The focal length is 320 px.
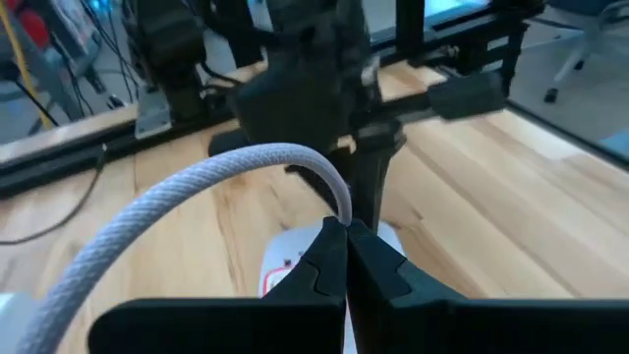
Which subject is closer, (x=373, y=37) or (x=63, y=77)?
(x=373, y=37)

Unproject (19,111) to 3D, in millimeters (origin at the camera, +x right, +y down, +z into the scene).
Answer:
(-2443, -562, 2585)

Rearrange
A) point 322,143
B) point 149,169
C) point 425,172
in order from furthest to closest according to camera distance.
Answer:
point 149,169, point 425,172, point 322,143

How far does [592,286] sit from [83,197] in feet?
1.71

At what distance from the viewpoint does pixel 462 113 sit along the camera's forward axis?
0.600ft

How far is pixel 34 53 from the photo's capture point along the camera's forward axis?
1529mm

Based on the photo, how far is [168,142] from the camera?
0.46 meters

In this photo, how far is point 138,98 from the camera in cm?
53.0

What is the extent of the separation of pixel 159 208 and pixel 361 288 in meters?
0.05

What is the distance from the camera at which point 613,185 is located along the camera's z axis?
11.04 inches

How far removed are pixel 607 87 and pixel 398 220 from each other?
6.177 ft

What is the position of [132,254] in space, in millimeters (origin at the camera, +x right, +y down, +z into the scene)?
(-184, 73, 314)

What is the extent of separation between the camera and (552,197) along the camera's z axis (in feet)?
0.93

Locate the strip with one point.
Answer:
(291, 258)

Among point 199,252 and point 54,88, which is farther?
point 54,88

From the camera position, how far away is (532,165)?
0.31 metres

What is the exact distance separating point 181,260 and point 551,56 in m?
2.27

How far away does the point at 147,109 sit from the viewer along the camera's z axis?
0.49m
